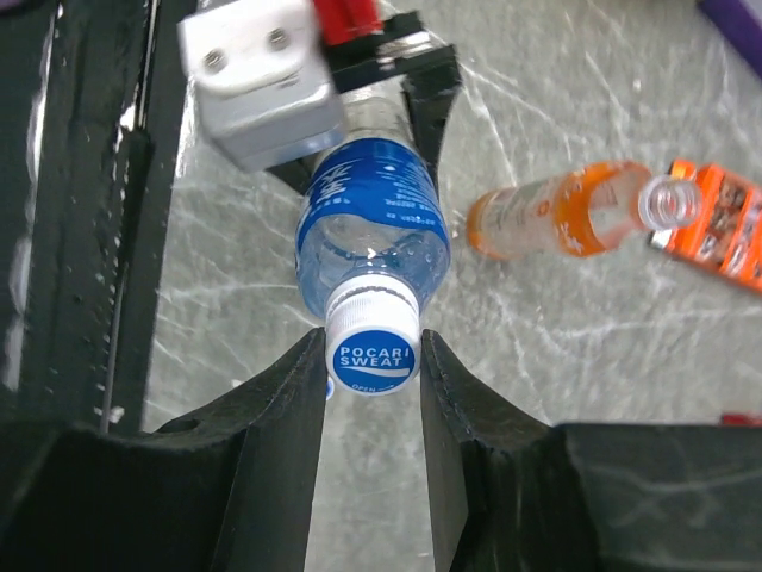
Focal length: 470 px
Looking at the picture, what's the actual width of the bottle at (x=580, y=213)?
A: 1.4 centimeters B: 2.8 centimeters C: 5.6 centimeters D: 0.7 centimeters

C

